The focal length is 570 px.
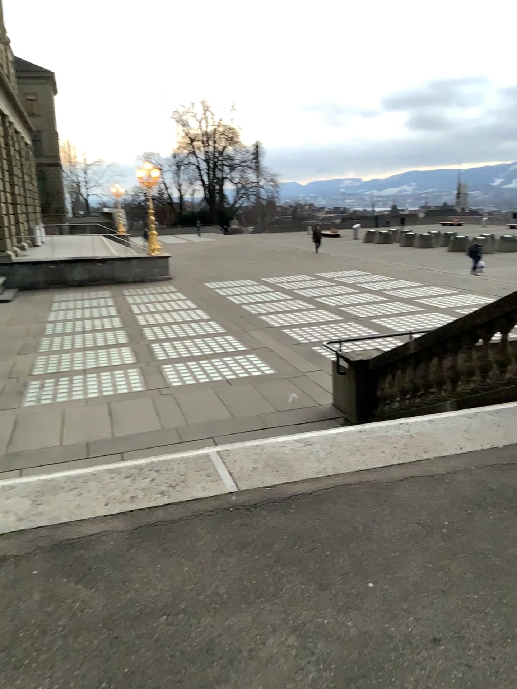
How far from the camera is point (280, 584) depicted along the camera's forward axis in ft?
7.69

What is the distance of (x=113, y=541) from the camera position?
106 inches

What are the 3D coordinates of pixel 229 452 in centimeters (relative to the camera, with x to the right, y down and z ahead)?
(-18, 74, 367)

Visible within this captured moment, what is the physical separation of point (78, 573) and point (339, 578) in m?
1.11

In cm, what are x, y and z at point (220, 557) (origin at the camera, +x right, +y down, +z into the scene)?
(-16, 98, 254)

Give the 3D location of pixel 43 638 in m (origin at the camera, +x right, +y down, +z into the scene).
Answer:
(-0.78, 1.10, 2.09)

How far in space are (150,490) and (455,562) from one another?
1.61 meters

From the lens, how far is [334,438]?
3779 millimetres

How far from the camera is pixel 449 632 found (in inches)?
81.3

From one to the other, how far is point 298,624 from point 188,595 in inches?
18.4

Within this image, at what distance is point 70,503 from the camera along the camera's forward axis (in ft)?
9.98

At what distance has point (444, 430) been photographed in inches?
151

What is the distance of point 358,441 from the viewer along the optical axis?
12.2ft

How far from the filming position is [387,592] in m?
2.29

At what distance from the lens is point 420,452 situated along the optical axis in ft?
11.6

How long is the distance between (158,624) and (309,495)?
114 cm
